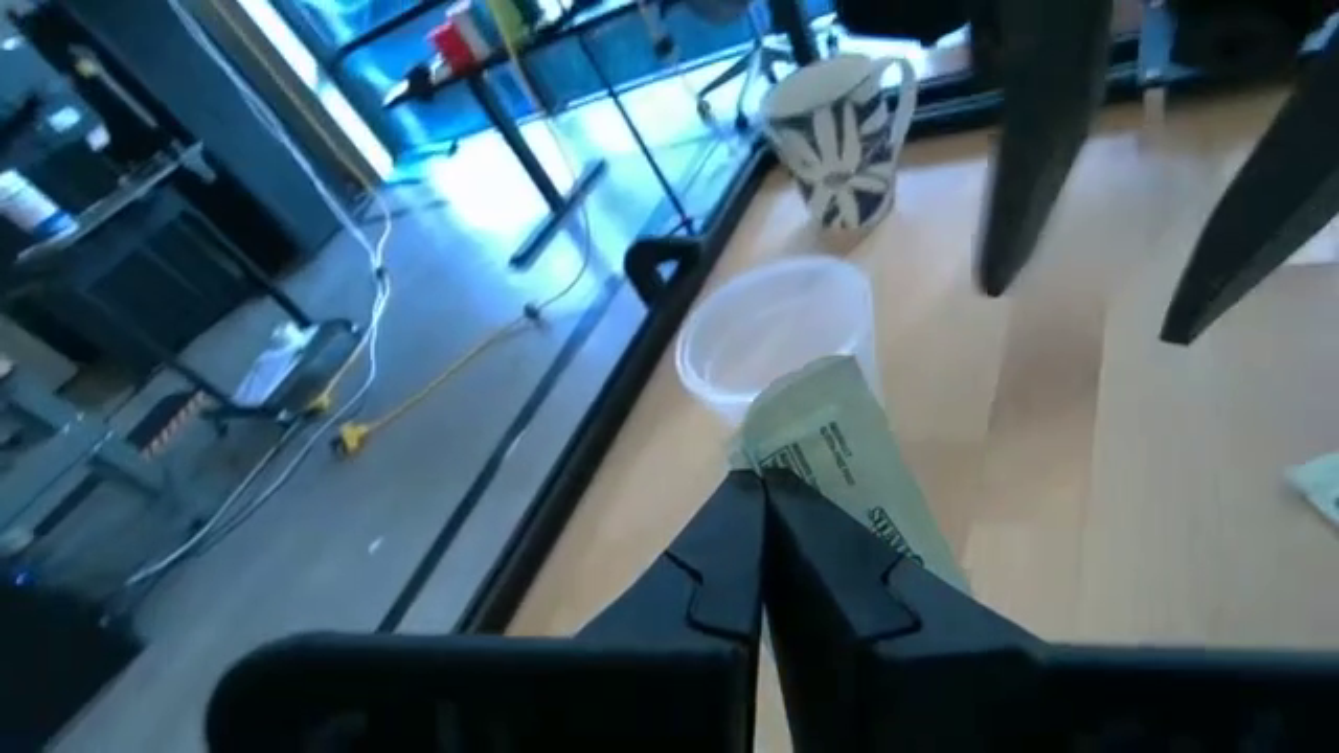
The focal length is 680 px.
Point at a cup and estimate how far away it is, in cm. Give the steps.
Pixel: (833, 132)
Opposite edges: (832, 228), (842, 55)
Size in the image = sqrt((842 - 832)**2 + (228 - 55)**2) = 173 px
True size ~ 12.2 cm
Depth = focal length * true size / size in the image = 680 * 12.2 / 173 = 48.0 cm
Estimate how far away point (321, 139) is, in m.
4.295
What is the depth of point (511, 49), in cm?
210.9
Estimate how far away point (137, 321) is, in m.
2.697
